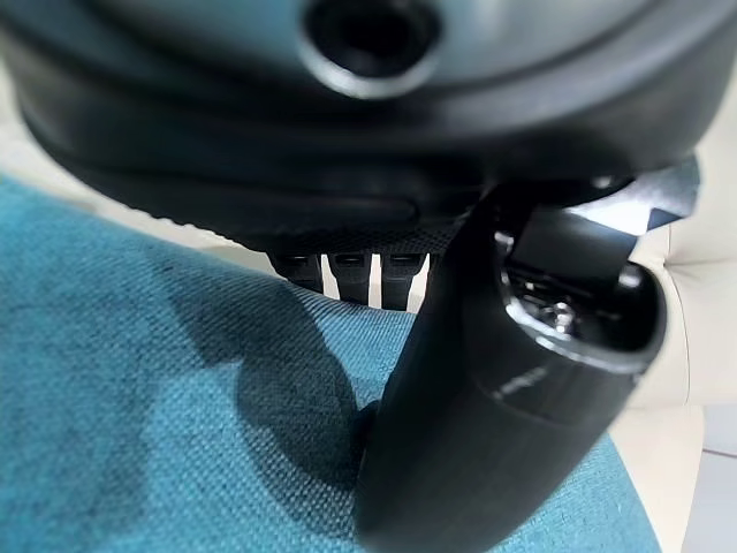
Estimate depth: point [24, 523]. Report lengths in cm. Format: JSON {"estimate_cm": 7.4}
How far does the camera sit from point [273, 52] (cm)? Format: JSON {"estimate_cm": 4.4}
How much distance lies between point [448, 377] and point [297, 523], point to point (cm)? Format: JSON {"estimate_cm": 5.5}
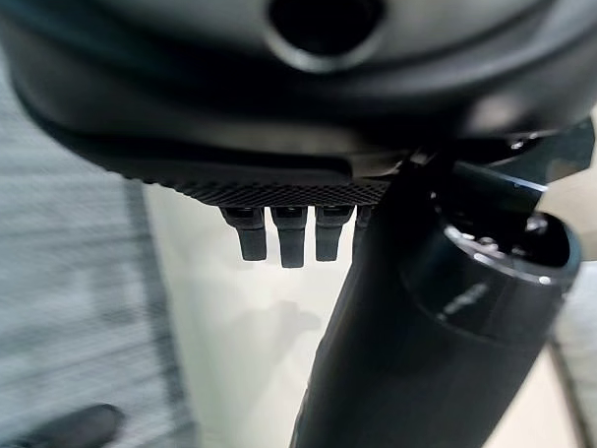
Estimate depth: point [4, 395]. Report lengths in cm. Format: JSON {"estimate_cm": 47.9}
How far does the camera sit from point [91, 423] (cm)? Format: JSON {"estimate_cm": 50.8}
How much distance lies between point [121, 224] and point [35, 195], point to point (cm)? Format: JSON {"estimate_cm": 14.8}
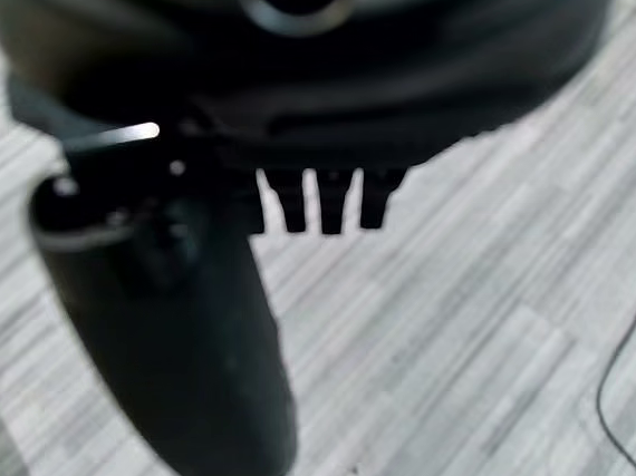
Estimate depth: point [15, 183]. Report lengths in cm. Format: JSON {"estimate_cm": 96.1}
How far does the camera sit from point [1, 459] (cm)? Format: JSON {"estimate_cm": 64.5}
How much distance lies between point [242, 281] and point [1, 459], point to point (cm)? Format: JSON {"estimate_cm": 91.2}
